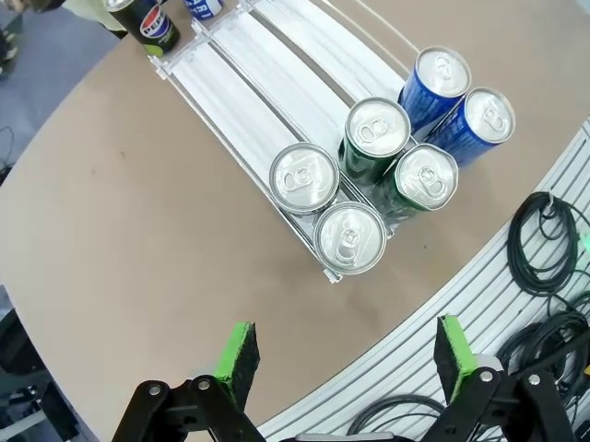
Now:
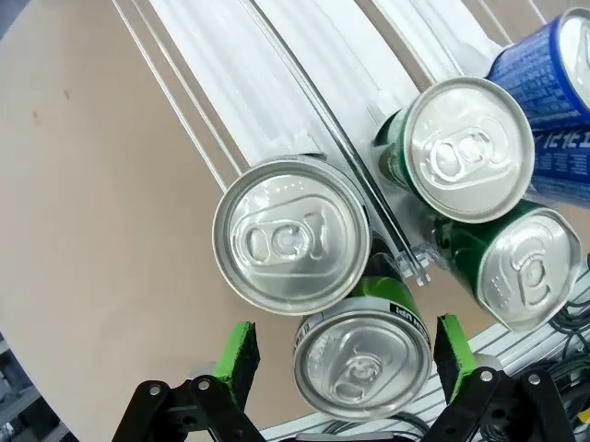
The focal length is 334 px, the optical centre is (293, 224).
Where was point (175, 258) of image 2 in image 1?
[215, 258]
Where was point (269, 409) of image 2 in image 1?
[297, 375]
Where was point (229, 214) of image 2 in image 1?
[273, 170]
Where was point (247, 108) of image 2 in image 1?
[258, 148]
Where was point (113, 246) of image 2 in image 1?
[164, 258]
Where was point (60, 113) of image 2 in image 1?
[113, 165]
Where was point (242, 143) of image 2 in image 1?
[257, 170]
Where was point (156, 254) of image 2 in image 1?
[199, 258]
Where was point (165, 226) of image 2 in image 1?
[206, 236]
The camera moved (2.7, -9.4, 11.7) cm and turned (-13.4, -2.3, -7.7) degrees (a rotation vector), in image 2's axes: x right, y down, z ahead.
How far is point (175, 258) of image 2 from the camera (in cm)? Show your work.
In image 1: (215, 258)
Lens distortion: small
Without the rotation = (215, 258) rotated by (13.4, 2.3, 7.7) degrees = (230, 170)
Parallax in y = 170 - 258 = -88 px
Pixels from centre = 170 - 224 = -54 px
Depth = (focal length * move down - pixels from centre * move ahead) / parallax = (334 * (-9.4) - (-54) * 11.7) / (-88) = (-3139.6 - (-631.8)) / (-88) = -2507.8 / (-88) = 28.5 cm
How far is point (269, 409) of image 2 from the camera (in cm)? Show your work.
In image 1: (297, 375)
Lens distortion: too large to triangulate
Estimated depth ~ 30.4 cm
